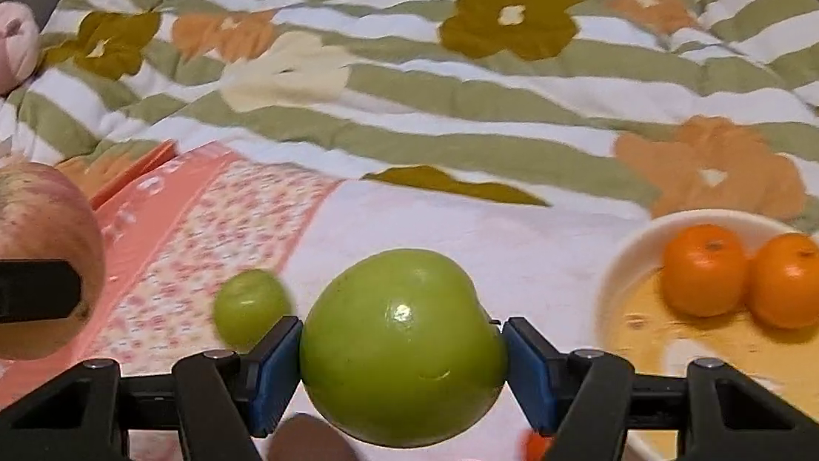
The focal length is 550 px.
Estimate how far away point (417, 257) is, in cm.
12.9
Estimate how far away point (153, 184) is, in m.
0.455
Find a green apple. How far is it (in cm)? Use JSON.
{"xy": [400, 347], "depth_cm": 11.4}
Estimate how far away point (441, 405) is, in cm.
11.3
